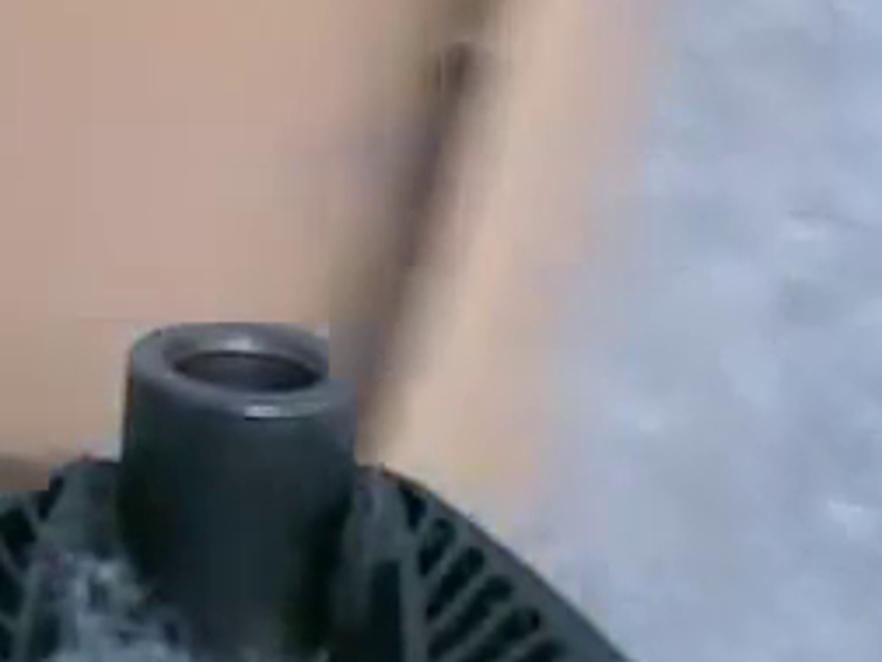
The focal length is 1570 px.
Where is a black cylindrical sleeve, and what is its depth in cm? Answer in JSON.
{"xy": [229, 439], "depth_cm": 10.9}
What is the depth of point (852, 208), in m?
0.240
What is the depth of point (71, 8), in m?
0.310
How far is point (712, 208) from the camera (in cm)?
24.8
